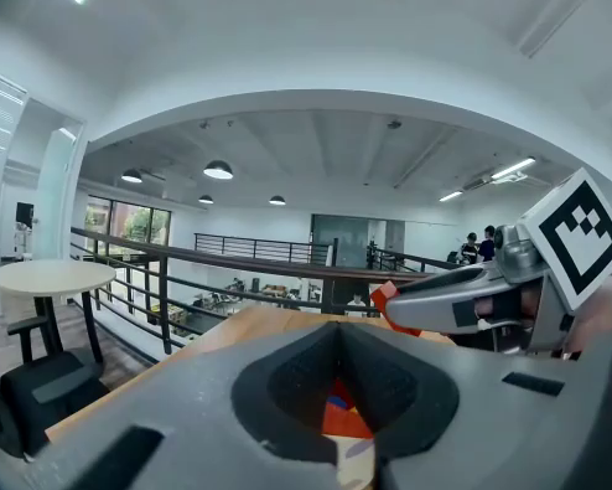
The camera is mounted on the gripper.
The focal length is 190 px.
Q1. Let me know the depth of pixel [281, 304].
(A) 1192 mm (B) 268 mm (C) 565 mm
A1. A

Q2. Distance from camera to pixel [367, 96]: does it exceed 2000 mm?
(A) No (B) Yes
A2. A

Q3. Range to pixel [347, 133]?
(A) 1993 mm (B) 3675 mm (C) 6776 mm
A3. B

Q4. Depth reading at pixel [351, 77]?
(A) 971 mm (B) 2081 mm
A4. A

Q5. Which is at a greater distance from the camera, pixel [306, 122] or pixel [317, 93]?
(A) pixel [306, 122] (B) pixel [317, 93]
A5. A

